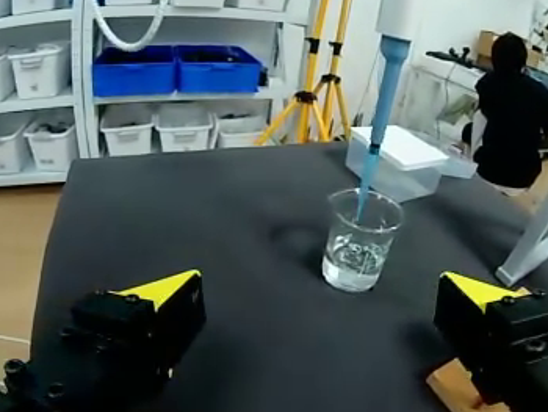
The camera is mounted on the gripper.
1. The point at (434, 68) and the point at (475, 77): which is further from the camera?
the point at (434, 68)
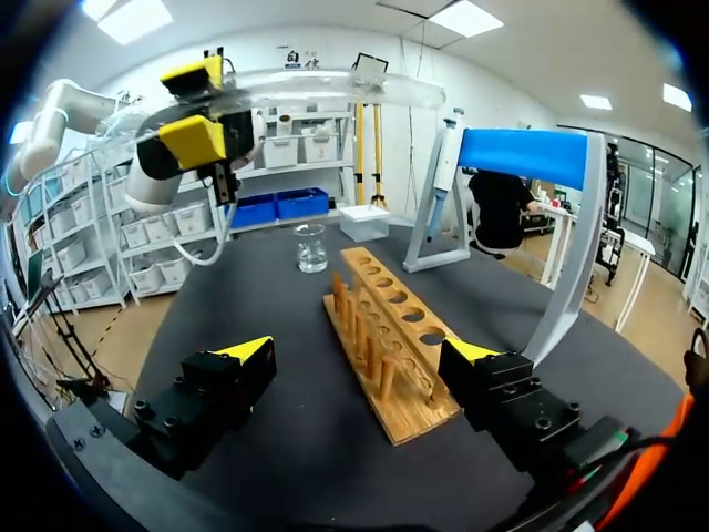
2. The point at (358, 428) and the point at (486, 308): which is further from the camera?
the point at (486, 308)
